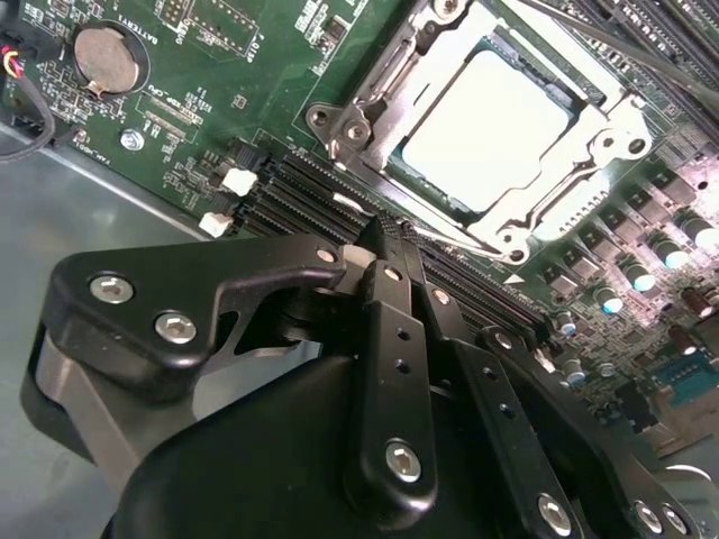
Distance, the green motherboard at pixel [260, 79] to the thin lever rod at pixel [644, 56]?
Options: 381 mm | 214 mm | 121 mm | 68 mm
121 mm
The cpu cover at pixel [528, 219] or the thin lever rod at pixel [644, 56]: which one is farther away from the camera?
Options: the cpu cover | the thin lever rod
the cpu cover
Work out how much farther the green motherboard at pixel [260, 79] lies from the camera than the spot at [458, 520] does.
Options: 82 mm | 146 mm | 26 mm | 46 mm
82 mm
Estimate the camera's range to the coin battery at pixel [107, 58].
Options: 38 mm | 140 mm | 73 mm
140 mm
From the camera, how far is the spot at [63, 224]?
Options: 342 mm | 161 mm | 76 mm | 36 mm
161 mm
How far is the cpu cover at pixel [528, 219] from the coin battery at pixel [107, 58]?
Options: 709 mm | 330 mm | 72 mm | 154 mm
154 mm
